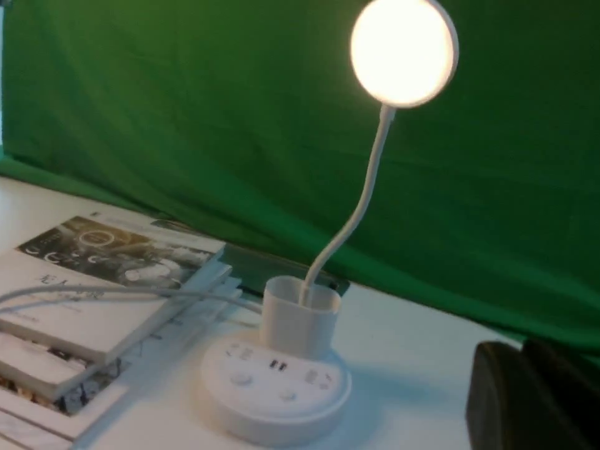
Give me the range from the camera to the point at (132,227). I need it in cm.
~69.2 cm.
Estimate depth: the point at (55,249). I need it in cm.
~61.7 cm.
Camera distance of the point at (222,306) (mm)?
~622 mm.
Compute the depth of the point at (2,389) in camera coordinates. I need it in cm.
~45.7 cm.
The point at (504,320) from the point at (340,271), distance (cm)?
~20.4 cm.
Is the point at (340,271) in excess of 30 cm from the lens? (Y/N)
Y.
